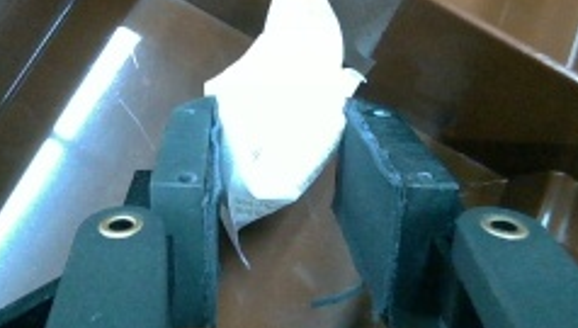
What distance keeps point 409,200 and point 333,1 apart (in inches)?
1.78

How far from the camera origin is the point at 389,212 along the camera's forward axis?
3.10 inches

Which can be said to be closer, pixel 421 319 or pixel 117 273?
pixel 117 273

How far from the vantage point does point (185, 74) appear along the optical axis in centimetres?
12.5

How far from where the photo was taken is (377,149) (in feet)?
0.280

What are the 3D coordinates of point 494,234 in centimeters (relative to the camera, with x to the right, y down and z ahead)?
(2.5, 0.9, 7.0)

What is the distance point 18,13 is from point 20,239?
0.049m

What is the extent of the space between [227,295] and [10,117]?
6.4 cm

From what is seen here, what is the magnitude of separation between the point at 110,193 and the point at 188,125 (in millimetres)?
40

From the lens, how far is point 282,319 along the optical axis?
0.404 ft

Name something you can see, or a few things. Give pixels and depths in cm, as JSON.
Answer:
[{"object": "small white packet", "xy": [290, 115], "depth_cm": 9.6}]

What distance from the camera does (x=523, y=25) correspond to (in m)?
0.148

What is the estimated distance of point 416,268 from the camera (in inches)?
3.12

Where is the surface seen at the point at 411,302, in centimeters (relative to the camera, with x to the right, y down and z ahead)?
(1.8, 2.0, 8.1)

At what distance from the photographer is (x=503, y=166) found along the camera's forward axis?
0.134 metres

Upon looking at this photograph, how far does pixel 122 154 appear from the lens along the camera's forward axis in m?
0.120

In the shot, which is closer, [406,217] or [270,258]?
[406,217]

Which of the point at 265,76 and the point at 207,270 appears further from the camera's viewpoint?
the point at 265,76
